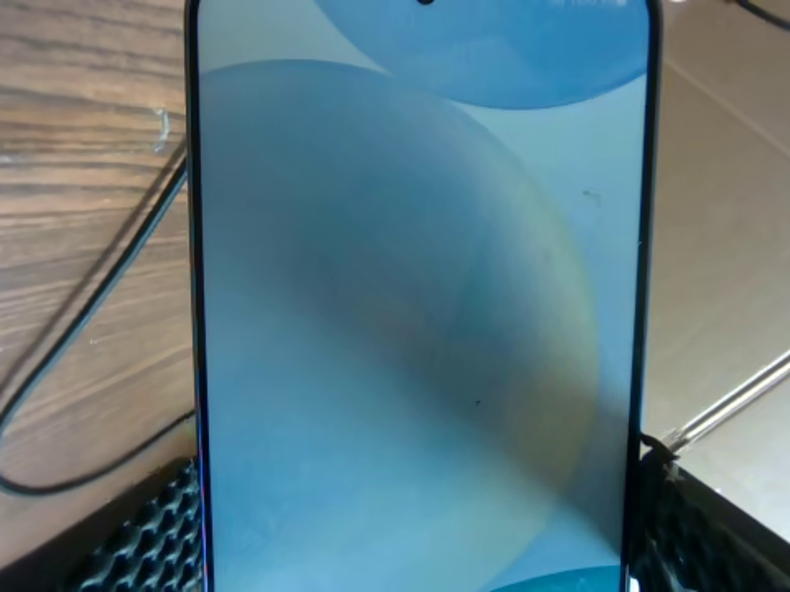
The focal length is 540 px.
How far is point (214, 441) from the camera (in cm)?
8.5
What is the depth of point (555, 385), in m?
0.083
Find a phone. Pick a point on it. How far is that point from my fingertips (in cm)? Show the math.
Where the fingertips would meet: at (392, 486), depth: about 9.5 cm
Phone: at (413, 313), depth: about 8.0 cm
Ahead = object depth - fingertip depth = 8.0 - 9.5 = -1.5 cm
Right of the fingertips: about 0.3 cm
Down from the fingertips: about -3.1 cm
Straight-line distance = sqrt(ahead^2 + right^2 + down^2) = sqrt((-1.5)^2 + 0.3^2 + (-3.1)^2) = 3.5 cm
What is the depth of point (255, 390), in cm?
8.2
